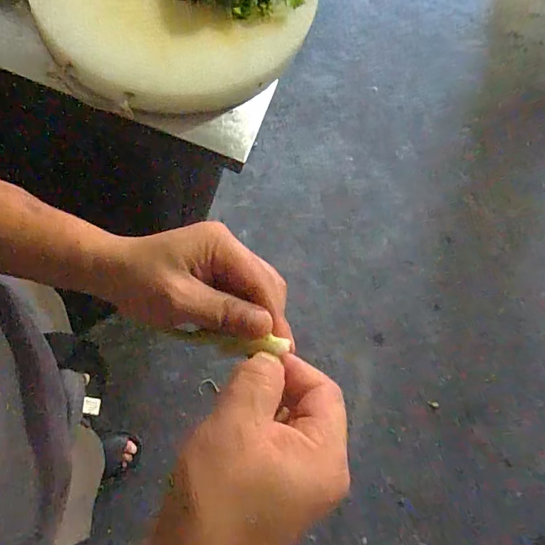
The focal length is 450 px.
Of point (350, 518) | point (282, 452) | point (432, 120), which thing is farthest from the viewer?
point (432, 120)

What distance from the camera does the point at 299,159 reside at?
1.53 meters

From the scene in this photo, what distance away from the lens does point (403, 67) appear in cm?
169.8

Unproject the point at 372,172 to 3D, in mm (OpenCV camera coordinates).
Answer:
(321, -347, 1550)

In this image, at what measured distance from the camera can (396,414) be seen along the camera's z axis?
55.99 inches

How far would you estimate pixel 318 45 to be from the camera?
1.59 metres

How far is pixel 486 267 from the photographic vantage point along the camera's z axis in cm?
151.5

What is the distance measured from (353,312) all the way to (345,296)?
53 mm

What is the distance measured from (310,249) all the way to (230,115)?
0.94m

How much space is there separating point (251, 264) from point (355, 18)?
175.0cm

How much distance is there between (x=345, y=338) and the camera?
1.45 meters

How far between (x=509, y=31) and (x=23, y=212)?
207.1cm

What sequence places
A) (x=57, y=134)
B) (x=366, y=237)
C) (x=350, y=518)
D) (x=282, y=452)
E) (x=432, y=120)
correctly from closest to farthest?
(x=282, y=452) → (x=57, y=134) → (x=350, y=518) → (x=366, y=237) → (x=432, y=120)

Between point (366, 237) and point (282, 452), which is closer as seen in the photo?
point (282, 452)

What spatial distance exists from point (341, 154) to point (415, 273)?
17.98 inches

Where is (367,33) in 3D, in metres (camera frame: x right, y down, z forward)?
(0.354, -0.925, 1.700)

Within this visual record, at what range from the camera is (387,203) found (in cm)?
153.7

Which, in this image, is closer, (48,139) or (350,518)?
(48,139)

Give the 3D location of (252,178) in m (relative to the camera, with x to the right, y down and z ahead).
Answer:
(-0.075, -0.326, 1.490)

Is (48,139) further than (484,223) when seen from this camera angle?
No

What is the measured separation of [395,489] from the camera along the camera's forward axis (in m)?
1.41

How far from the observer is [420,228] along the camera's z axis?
60.81 inches

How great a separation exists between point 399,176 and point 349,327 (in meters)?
0.54
